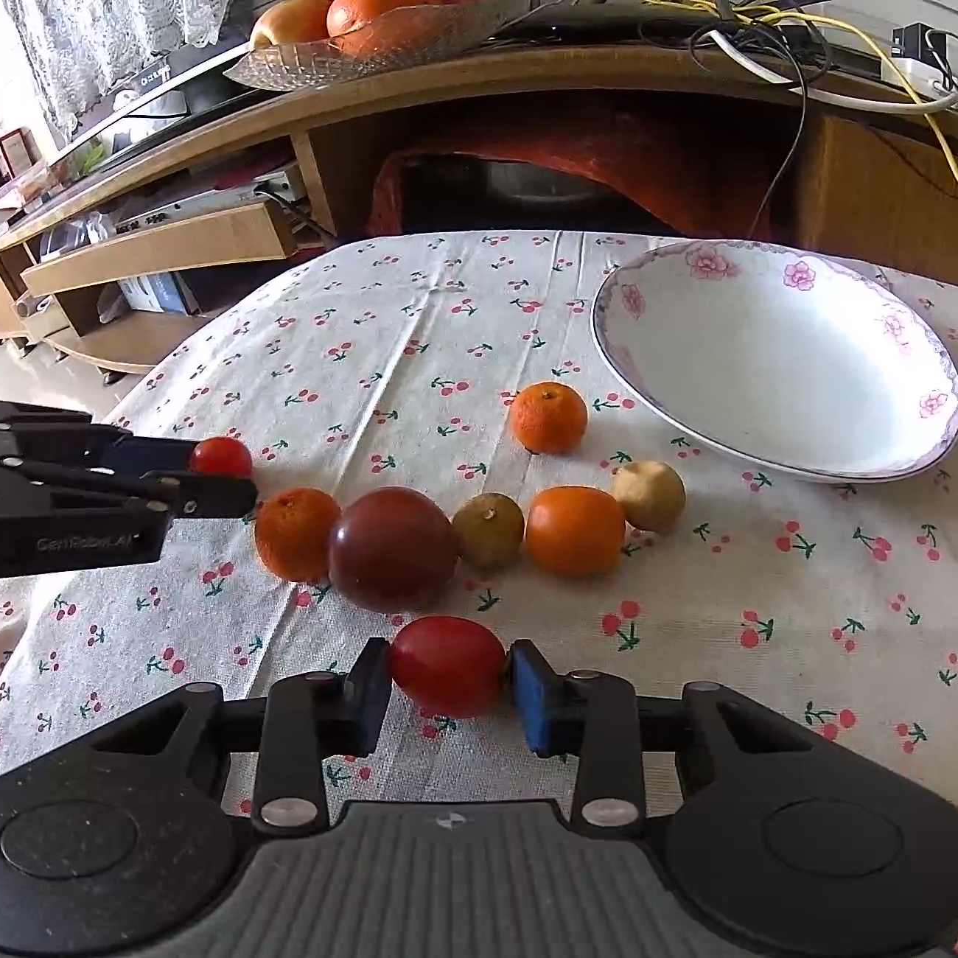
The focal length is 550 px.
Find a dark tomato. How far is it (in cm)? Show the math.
Pixel: (444, 660)
Edges: (389, 653), (500, 677)
Apparent size = √((500 − 389)² + (677 − 653)²) = 114 px
Physical size ≈ 2.8 cm
Distance = focal length × physical size ÷ apparent size = 550 × 2.8 ÷ 114 = 13.5 cm
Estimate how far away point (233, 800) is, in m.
0.15
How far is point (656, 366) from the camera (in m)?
0.23
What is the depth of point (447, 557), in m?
0.18
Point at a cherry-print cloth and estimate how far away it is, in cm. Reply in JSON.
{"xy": [878, 613], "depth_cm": 14.9}
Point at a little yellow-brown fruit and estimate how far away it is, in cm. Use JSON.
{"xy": [649, 490], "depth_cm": 17.8}
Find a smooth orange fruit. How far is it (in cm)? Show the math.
Pixel: (575, 527)
Edges: (526, 528), (623, 535)
Apparent size = √((623 − 526)² + (535 − 528)²) = 97 px
Physical size ≈ 3.2 cm
Distance = focal length × physical size ÷ apparent size = 550 × 3.2 ÷ 97 = 18.1 cm
